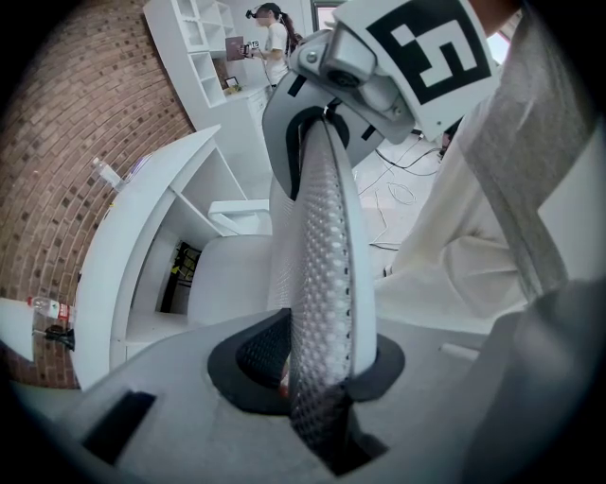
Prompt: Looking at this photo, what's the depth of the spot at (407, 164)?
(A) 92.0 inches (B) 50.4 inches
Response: B

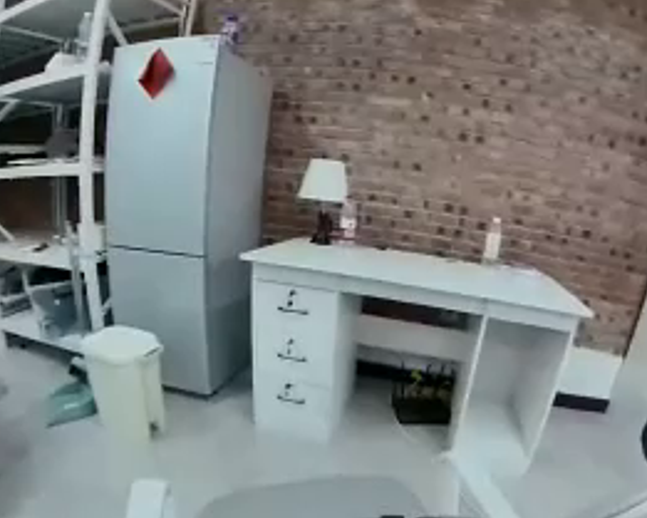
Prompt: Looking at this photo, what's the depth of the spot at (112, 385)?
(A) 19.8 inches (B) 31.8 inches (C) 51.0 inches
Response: C

